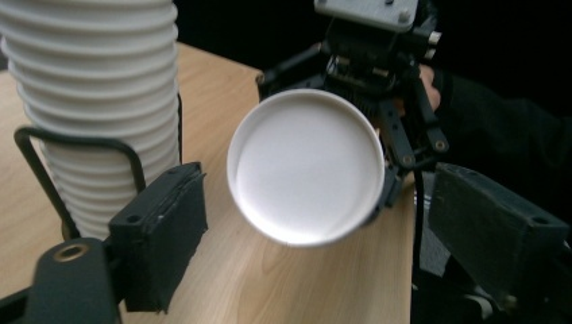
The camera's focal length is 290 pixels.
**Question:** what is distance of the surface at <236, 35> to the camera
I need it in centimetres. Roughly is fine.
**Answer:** 72

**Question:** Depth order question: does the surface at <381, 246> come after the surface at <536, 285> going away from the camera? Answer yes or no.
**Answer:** Yes

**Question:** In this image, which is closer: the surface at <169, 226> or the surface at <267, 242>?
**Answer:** surface at <169, 226>

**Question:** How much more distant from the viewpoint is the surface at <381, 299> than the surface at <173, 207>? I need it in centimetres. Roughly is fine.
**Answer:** 19

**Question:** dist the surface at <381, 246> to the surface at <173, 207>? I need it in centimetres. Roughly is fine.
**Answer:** 28

